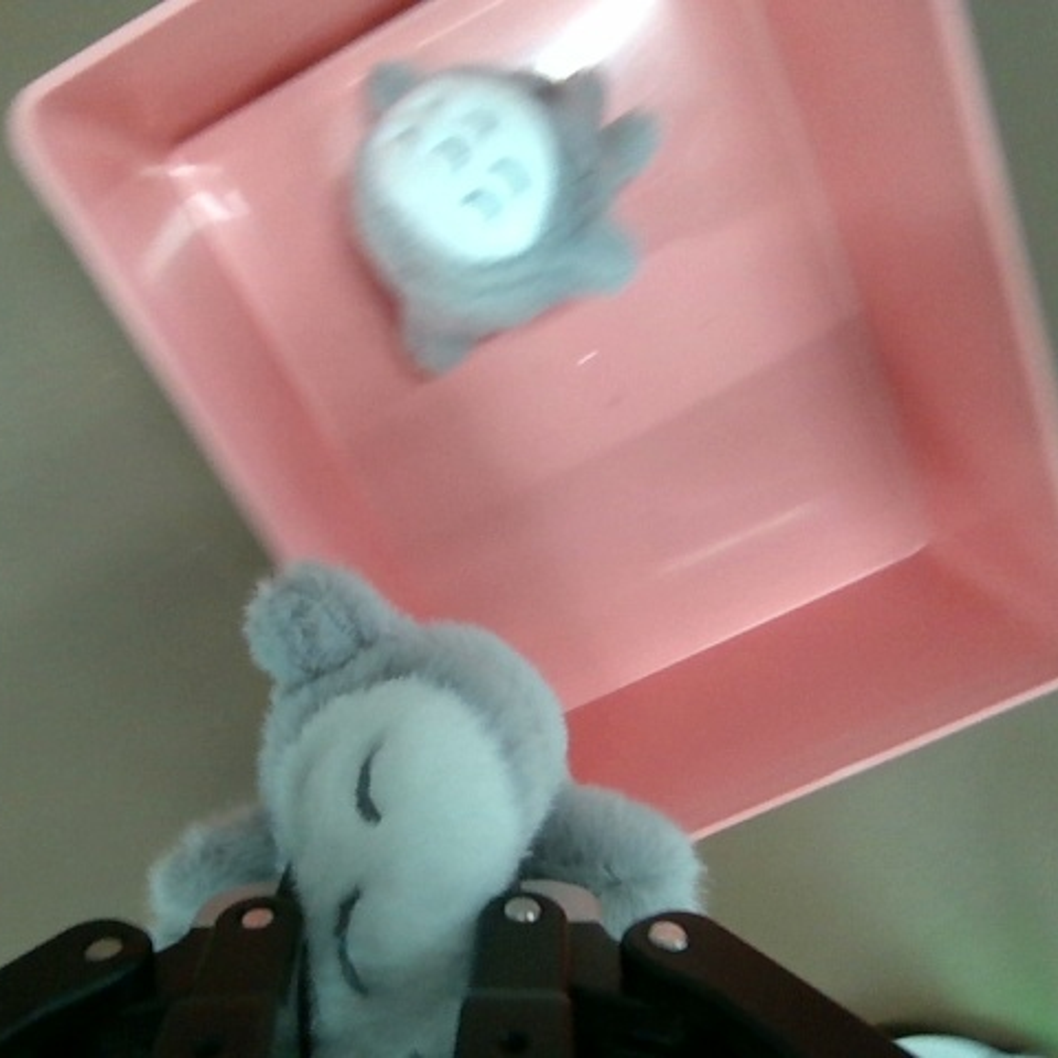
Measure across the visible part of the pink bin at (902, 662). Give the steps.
Real size ~ 25.2 cm
Opposite edges: (221, 472), (1025, 271)
Size in pixels = sqrt((1025 - 221)**2 + (472 - 271)**2) = 829 px
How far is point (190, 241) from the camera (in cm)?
31.3
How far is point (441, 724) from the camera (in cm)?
12.8
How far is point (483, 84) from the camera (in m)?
0.265
